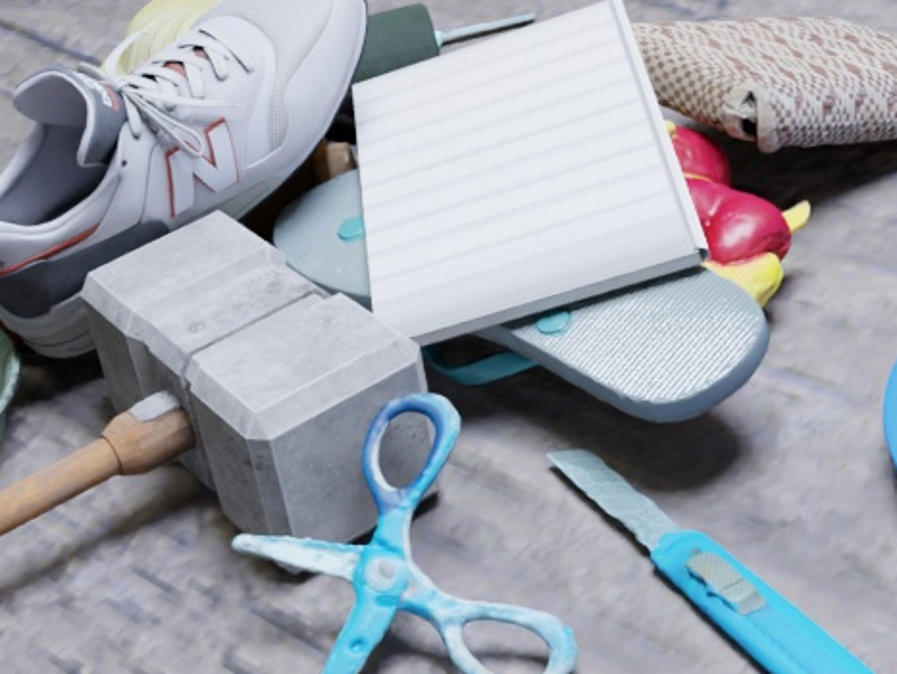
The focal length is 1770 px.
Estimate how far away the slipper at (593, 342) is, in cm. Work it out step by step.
Edges: (311, 189), (753, 374)
True size parallel to the image plane: about 21.6 cm
Size in pixels = sqrt((753 - 311)^2 + (374 - 189)^2) = 479 px
Depth = focal length * true size / size in pixels = 1770 * 21.6 / 479 = 79.8 cm
